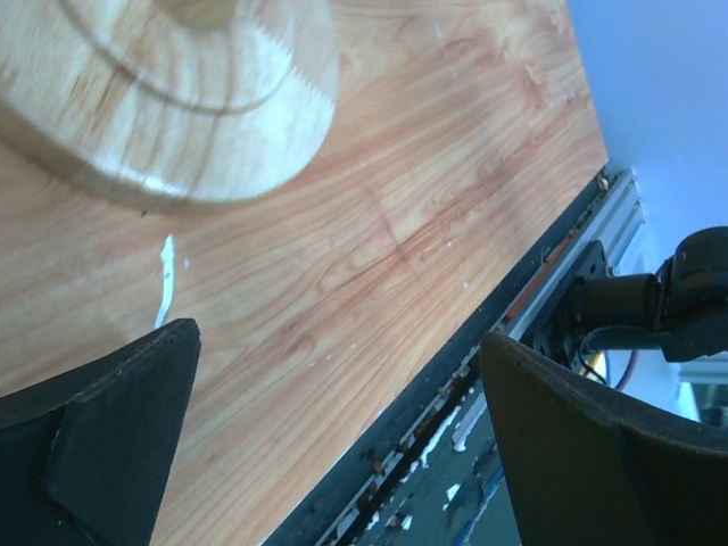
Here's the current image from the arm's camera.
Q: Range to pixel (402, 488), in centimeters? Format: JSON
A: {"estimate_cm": 25.9}
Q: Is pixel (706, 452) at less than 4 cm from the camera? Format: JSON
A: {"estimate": false}
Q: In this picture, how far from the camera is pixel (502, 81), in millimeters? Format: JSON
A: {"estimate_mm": 399}
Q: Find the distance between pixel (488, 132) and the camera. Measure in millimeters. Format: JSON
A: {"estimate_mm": 372}
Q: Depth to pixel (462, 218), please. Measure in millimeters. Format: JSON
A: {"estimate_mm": 330}
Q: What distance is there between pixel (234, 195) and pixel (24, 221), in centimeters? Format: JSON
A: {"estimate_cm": 6.6}
